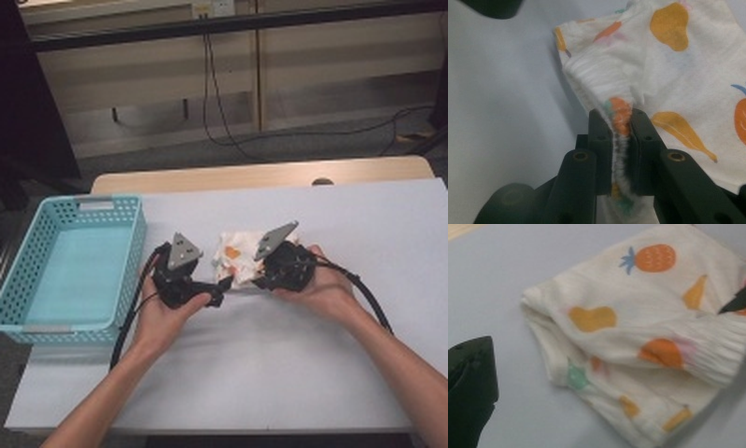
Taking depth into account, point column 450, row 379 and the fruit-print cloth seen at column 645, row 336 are 10 centimeters apart.
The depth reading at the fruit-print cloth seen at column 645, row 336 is 15 centimeters.
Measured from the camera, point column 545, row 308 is 17 centimeters away.
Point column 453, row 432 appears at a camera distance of 7 centimeters.
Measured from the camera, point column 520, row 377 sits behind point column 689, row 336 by 3 centimeters.
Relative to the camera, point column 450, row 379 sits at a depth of 7 centimeters.
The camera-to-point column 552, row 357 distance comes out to 16 centimeters.
